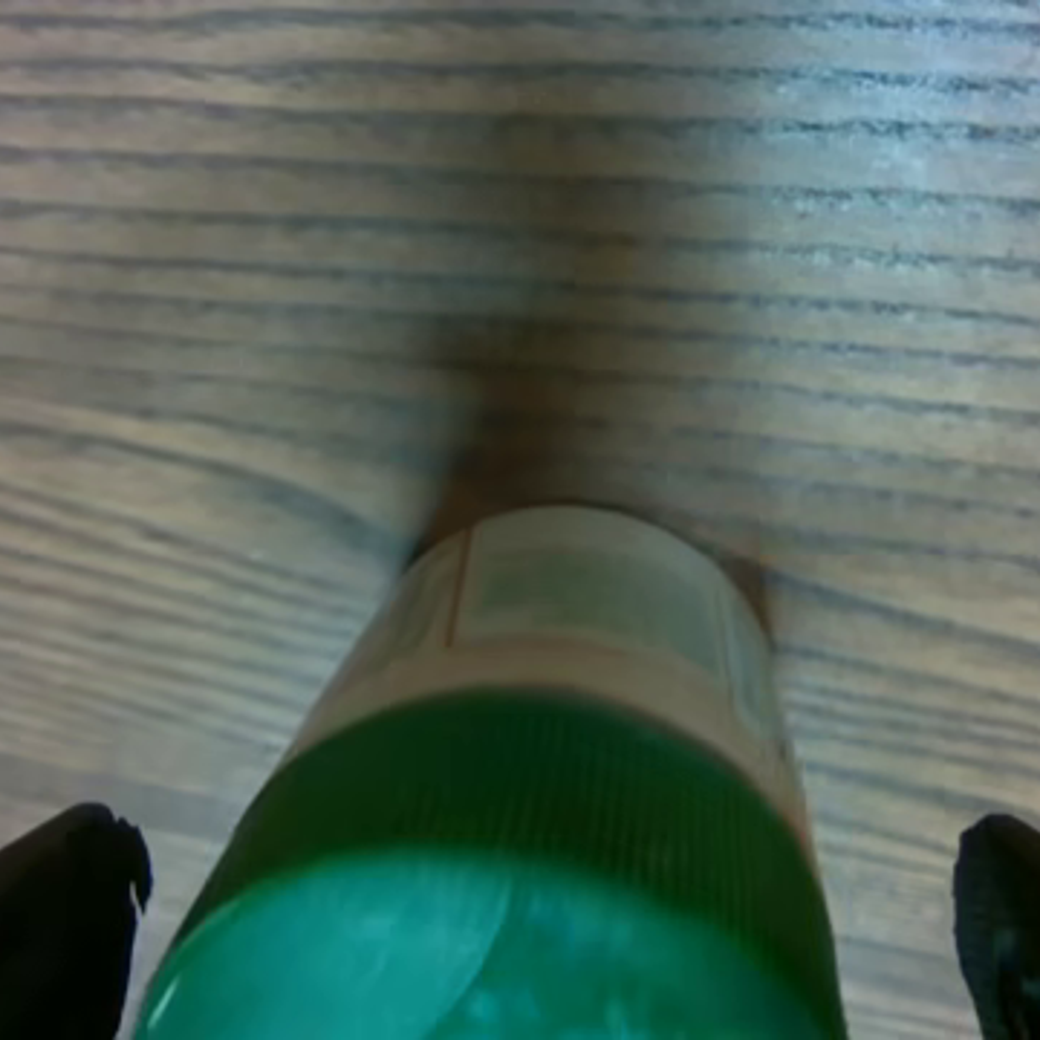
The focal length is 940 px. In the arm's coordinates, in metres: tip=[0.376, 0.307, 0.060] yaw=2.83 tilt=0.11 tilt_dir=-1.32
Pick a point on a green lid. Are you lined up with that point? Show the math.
Green lid: pixel (507, 871)
Spot straight below the gripper: (591, 601)
Error right in the picture ≈ -0.002 m
Error up in the picture ≈ 0.017 m, ignoring height (the point only appears below the landing spot because of the viewpoint)
Picture right, in the arm's axes = (cos(yaw), sin(yaw)) = (cos(2.83), sin(2.83)) = (-0.952, 0.307)
Picture up, in the arm's axes = (-sin(yaw), cos(yaw)) = (-0.307, -0.952)
Move = error right × picture right + error up × picture up = -0.002 × (-0.952, 0.307) + 0.017 × (-0.307, -0.952) = (-0.003, -0.017) m
Target = tip + move = (0.376, 0.307) + (-0.003, -0.017) = (0.373, 0.290) m
Length of the move = √((-0.003)² + (-0.017)²) = 0.017 m
Lined up (within 0.02 m)? 0.017 < 0.02, so yes
